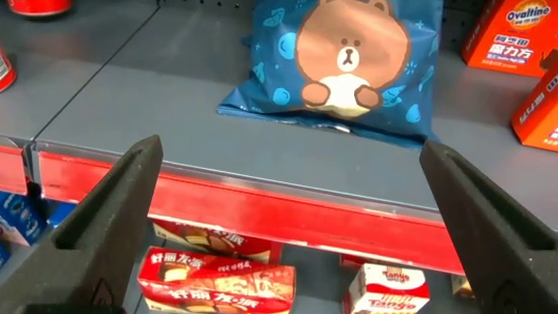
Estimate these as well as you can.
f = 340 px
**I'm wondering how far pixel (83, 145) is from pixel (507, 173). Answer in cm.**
36 cm.

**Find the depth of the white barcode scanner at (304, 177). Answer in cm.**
Not in the image.

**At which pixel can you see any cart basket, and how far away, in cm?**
Not visible.

